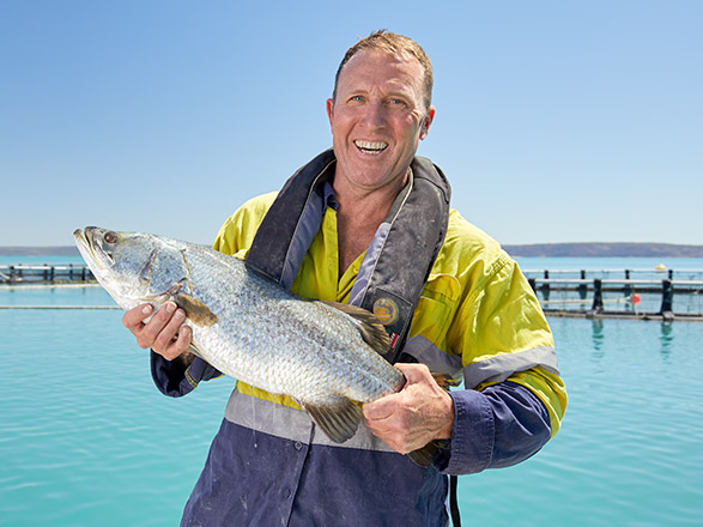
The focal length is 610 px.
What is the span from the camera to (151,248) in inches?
89.9

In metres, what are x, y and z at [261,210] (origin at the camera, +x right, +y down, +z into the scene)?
(-0.38, -0.23, 2.55)

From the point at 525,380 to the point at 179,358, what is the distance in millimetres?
1309

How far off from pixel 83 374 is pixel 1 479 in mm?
5627

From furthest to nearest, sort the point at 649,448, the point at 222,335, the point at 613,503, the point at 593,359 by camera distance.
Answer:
1. the point at 593,359
2. the point at 649,448
3. the point at 613,503
4. the point at 222,335

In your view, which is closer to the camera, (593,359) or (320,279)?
(320,279)

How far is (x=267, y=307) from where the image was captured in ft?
6.95

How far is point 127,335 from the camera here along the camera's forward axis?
59.2 ft

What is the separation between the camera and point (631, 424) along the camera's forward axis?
9.83 meters

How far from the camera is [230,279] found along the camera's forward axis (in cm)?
219

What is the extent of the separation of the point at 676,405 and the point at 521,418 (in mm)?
10511

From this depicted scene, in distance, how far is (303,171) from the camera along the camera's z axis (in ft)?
8.02

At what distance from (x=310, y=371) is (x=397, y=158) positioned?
0.87m

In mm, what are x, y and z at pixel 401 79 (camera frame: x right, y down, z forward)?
(185, -684, 2267)

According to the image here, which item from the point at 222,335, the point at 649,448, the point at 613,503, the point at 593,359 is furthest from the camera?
the point at 593,359

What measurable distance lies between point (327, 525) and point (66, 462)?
6963mm

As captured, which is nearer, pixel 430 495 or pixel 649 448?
pixel 430 495

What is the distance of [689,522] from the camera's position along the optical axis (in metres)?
6.81

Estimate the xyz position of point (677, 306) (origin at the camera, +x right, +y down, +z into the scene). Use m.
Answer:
(14.52, 1.90, 27.97)

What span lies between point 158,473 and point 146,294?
640cm

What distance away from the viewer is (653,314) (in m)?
20.3

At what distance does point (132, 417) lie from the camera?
9780mm

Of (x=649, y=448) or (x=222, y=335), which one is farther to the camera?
(x=649, y=448)
